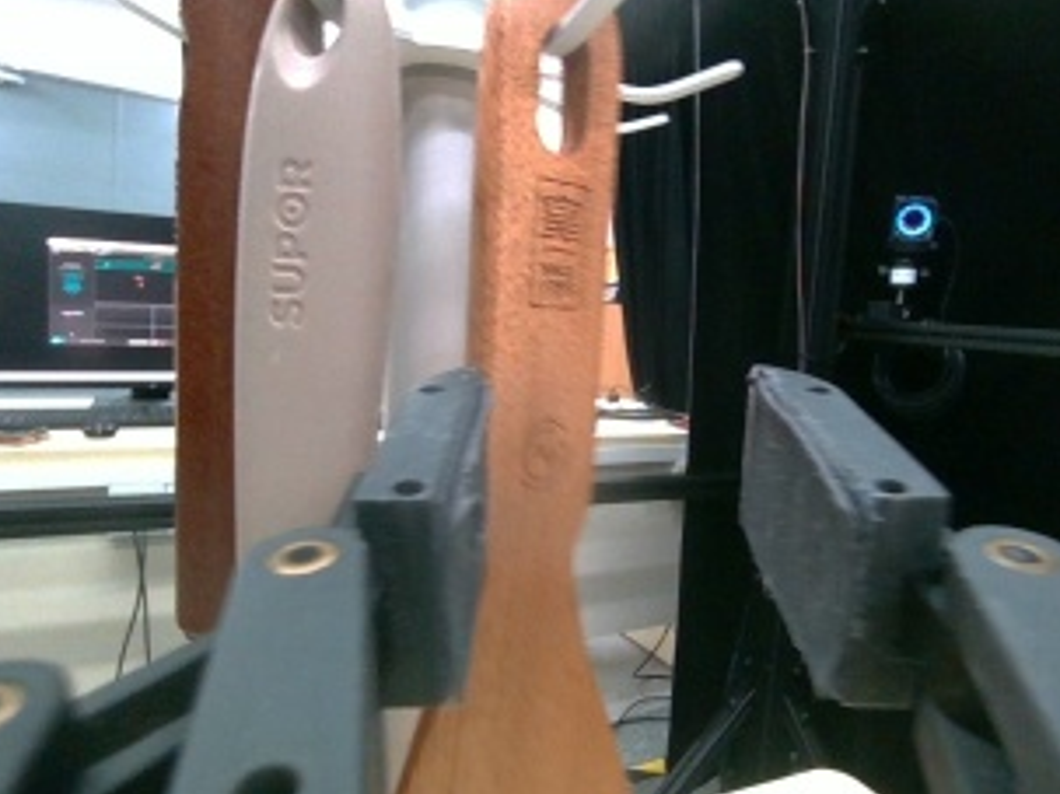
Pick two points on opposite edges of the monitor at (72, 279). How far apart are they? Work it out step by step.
Actual size: about 33.7 cm
Endpoints: (68, 387), (76, 212)
Size in the image = sqrt((76 - 68)^2 + (387 - 212)^2) = 175 px
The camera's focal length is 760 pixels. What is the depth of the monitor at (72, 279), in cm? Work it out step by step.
Depth = focal length * actual size / size in the image = 760 * 33.7 / 175 = 146.4 cm
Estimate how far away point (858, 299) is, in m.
1.379
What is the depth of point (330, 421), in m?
0.110
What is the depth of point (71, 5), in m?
3.586
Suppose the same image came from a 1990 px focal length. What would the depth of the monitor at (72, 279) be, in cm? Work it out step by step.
Depth = focal length * actual size / size in the image = 1990 * 33.7 / 175 = 383.2 cm
